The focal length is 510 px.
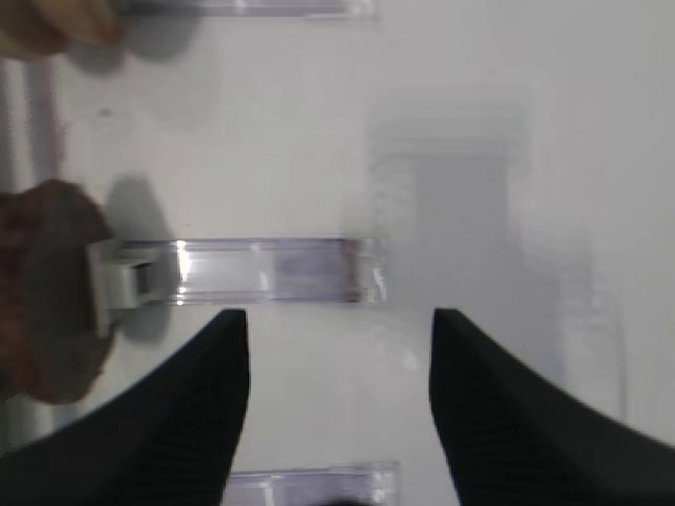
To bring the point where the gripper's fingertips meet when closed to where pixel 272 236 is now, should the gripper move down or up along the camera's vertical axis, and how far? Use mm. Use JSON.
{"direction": "up", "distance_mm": 25}

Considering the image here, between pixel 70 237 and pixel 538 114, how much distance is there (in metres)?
0.229

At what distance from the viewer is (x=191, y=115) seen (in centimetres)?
26.1

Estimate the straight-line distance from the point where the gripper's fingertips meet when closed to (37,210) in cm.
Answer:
13.3

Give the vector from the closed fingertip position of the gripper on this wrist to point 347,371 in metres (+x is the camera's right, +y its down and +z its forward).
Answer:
(0.004, 0.047, 0.153)

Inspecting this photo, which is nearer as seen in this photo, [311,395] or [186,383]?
[186,383]

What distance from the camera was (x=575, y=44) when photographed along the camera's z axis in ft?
0.886

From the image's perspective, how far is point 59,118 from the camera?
0.257 m

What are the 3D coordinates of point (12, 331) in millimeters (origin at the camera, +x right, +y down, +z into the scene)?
(-109, 31, 173)

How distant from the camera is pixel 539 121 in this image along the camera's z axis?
0.272m

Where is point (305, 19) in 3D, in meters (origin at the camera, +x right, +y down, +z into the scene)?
(-0.018, -0.110, 0.261)

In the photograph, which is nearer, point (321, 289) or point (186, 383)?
point (186, 383)

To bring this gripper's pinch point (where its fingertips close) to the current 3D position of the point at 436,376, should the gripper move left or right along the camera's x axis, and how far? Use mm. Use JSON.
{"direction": "right", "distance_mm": 22}

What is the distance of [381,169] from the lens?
26.9 cm

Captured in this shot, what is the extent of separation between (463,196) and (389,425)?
0.129 meters

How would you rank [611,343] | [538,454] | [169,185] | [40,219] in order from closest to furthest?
[538,454] → [40,219] → [169,185] → [611,343]

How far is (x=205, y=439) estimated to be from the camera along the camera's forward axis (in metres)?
0.087

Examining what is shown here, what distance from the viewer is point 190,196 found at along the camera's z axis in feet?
0.865

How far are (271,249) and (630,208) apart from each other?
7.60 inches

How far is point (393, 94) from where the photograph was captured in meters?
0.266

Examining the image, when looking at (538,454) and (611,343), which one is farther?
(611,343)

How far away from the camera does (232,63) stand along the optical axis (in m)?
0.260

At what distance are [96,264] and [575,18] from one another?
0.857ft

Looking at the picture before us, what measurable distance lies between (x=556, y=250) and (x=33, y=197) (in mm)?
246

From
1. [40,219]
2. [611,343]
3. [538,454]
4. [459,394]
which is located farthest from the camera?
[611,343]

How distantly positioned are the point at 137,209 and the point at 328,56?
0.408 feet

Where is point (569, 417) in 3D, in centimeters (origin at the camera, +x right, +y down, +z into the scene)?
(3.3, 2.6, 7.4)
